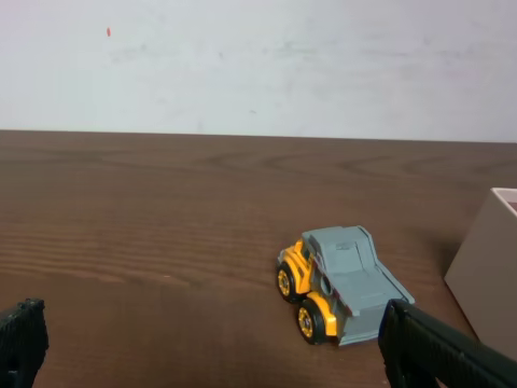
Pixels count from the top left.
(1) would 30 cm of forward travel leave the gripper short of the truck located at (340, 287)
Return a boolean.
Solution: false
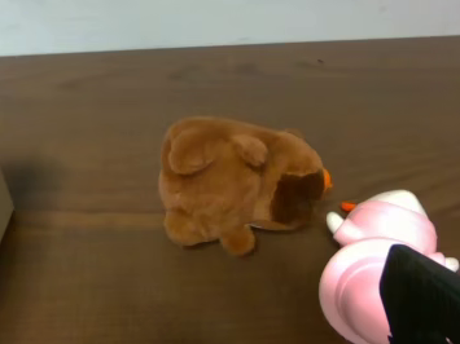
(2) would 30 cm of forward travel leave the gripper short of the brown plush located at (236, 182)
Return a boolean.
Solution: false
